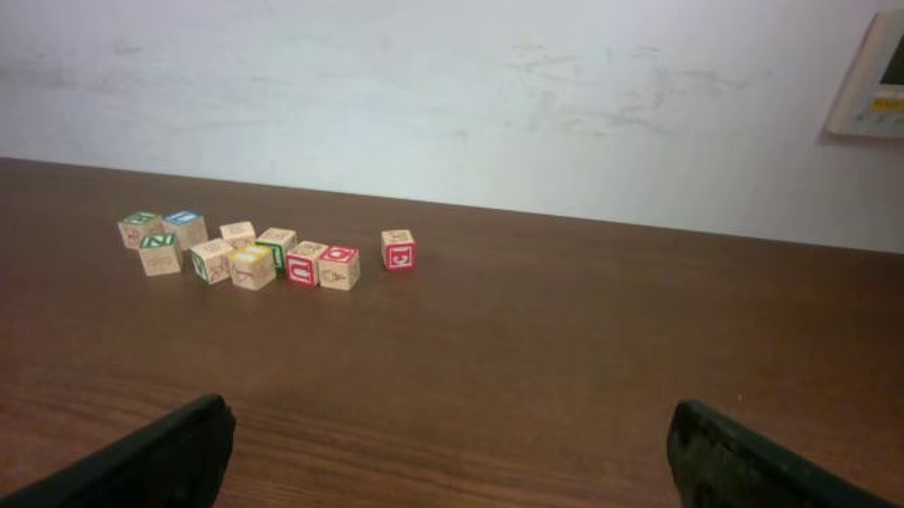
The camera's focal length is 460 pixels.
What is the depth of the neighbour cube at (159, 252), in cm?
44.8
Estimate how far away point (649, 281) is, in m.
0.474
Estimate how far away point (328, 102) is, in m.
0.590
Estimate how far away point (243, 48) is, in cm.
57.4
